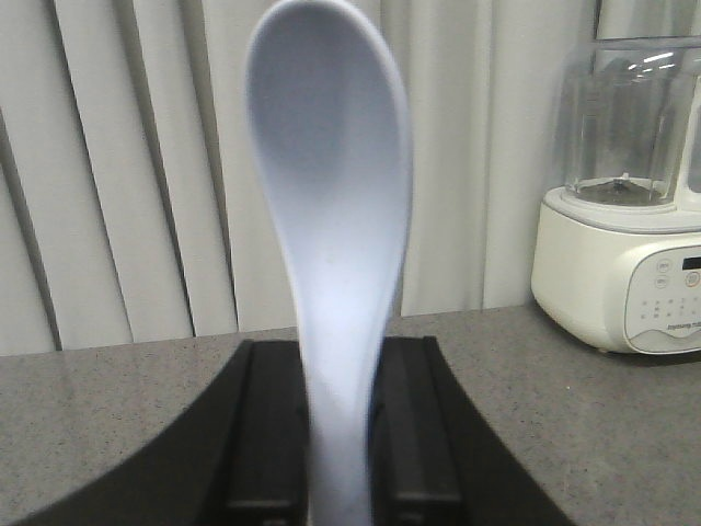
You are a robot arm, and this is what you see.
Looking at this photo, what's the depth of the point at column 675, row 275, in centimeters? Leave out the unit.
59.8
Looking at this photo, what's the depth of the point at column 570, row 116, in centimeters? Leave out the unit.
66.3
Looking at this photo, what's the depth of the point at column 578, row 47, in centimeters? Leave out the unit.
67.3
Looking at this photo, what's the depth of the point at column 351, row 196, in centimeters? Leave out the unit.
10.6
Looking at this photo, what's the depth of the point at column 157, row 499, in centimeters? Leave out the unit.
6.4
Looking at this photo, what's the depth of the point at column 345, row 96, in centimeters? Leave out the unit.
10.3
